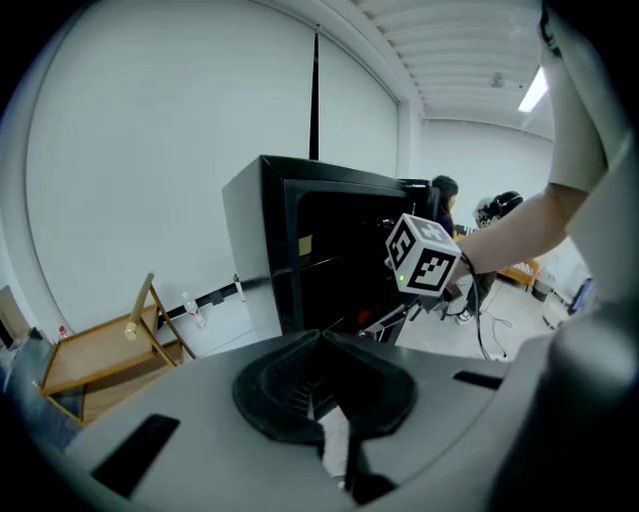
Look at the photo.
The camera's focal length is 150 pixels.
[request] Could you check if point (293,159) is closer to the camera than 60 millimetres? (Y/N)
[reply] N.
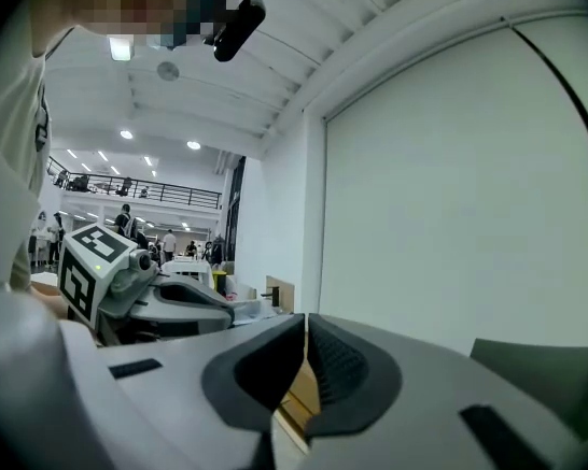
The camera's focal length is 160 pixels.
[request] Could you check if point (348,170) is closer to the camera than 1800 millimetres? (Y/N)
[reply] Y.
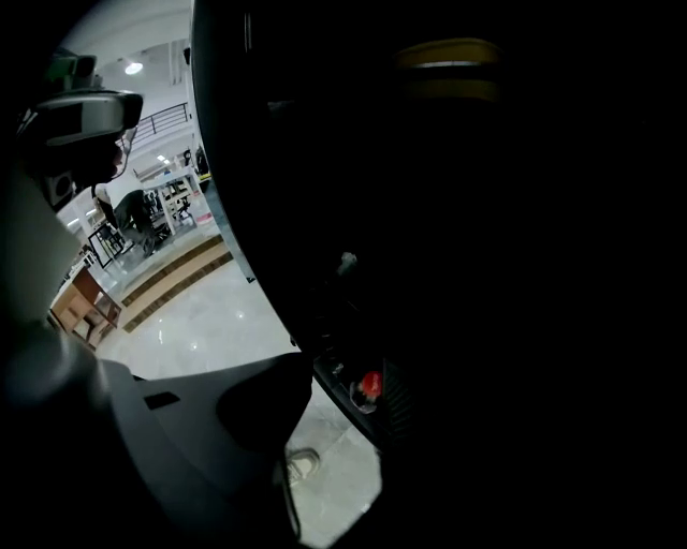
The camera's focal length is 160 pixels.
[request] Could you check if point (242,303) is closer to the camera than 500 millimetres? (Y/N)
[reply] N.
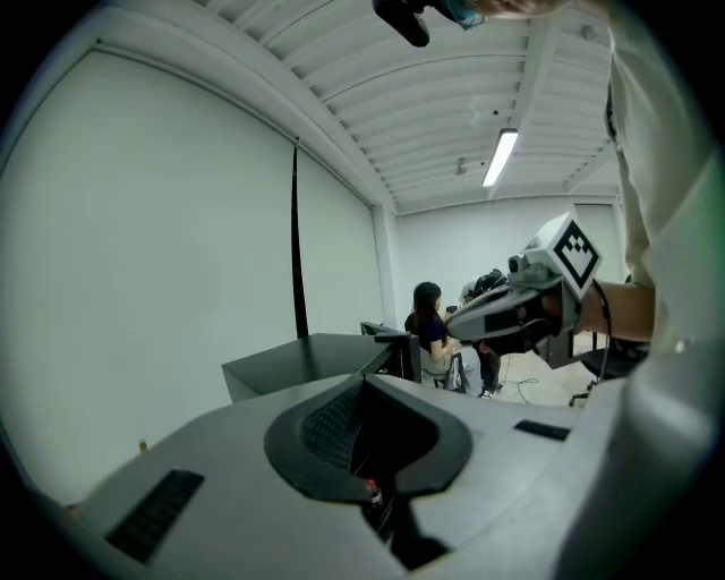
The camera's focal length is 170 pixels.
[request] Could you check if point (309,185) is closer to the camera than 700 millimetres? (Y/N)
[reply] N.
